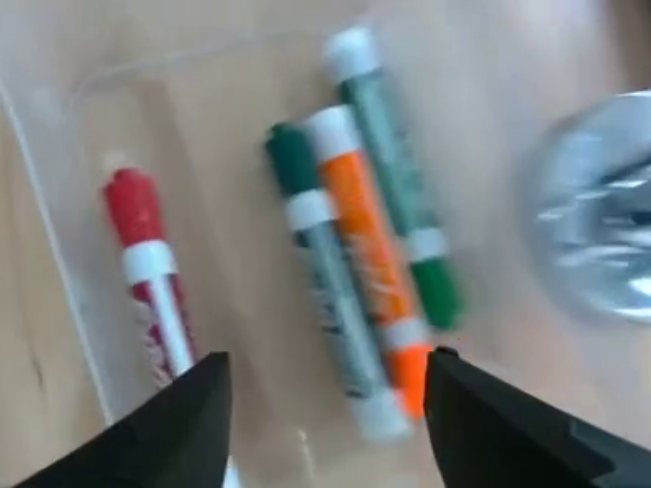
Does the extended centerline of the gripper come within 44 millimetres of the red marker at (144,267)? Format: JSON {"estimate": false}
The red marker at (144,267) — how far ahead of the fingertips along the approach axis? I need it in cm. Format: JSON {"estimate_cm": 7.5}
